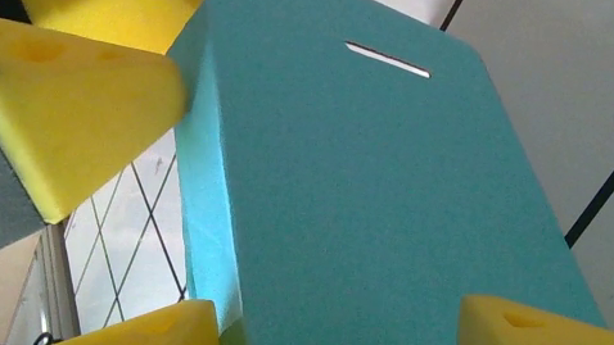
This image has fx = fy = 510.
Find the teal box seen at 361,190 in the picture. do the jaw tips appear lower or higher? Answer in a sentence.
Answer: In the picture, the jaw tips appear lower than the teal box seen at 361,190.
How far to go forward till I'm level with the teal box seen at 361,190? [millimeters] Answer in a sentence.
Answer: Only counting the approach direction, the teal box seen at 361,190 is forward of the fingertip plane by 35 millimeters.
